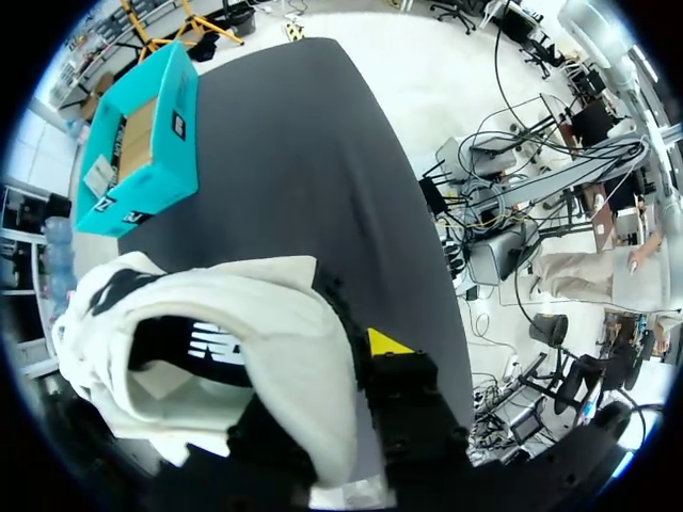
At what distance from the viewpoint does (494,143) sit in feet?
2.934

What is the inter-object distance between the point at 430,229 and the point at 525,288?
149.3cm

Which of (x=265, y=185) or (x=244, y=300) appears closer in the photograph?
(x=244, y=300)

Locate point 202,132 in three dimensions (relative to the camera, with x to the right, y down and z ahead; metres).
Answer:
(-0.318, -0.262, 0.371)

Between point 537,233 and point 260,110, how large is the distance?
136.2cm

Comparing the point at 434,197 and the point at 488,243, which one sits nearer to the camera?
the point at 488,243

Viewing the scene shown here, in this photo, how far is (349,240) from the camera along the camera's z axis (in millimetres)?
389

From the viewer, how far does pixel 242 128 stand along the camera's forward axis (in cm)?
38.1

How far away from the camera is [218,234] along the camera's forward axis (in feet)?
1.199

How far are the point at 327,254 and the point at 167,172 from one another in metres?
0.308

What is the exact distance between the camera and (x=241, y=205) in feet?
1.224

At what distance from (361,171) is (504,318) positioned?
4.918ft

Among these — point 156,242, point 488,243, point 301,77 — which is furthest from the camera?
point 488,243

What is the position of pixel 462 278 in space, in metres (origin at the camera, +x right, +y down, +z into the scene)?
(0.620, 0.147, 1.081)

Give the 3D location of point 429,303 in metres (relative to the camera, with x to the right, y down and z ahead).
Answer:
(0.158, 0.099, 0.399)

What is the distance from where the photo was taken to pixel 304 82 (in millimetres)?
402

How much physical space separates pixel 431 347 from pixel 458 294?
85.7cm

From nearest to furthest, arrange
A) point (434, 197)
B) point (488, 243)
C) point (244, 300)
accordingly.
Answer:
point (244, 300) < point (488, 243) < point (434, 197)

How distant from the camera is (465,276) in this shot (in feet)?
3.557

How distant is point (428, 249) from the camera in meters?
0.404

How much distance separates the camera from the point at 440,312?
400 millimetres

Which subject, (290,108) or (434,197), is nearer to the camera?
(290,108)

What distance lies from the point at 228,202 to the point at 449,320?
484 millimetres
